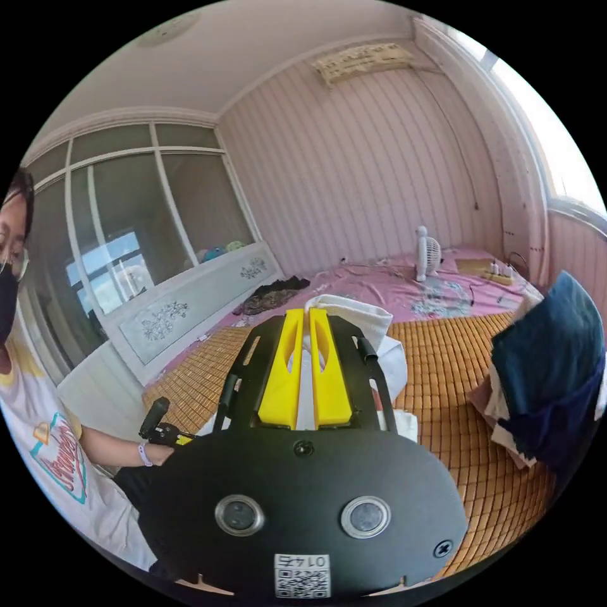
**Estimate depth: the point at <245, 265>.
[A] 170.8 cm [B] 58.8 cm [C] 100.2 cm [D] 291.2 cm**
[A] 170.8 cm

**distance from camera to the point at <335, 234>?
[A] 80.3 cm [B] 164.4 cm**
[B] 164.4 cm

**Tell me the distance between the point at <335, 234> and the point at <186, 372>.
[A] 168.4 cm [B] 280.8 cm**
[A] 168.4 cm

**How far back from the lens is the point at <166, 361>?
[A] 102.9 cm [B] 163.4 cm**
[A] 102.9 cm

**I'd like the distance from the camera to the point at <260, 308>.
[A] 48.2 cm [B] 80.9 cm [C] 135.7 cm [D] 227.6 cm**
[C] 135.7 cm

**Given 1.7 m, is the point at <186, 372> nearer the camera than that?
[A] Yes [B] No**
[A] Yes

